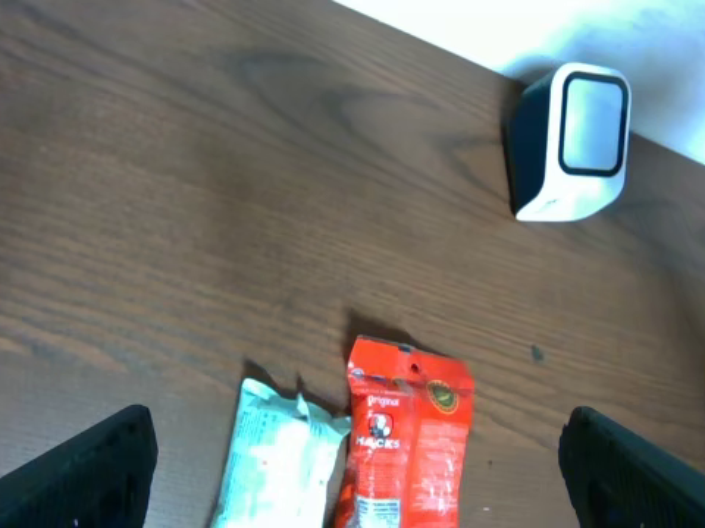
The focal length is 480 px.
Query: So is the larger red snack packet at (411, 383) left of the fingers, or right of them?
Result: right
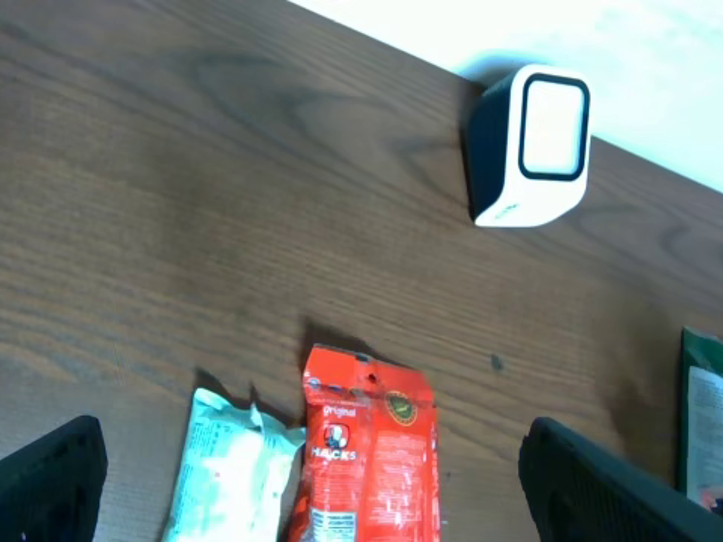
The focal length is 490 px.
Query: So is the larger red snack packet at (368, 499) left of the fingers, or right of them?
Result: right
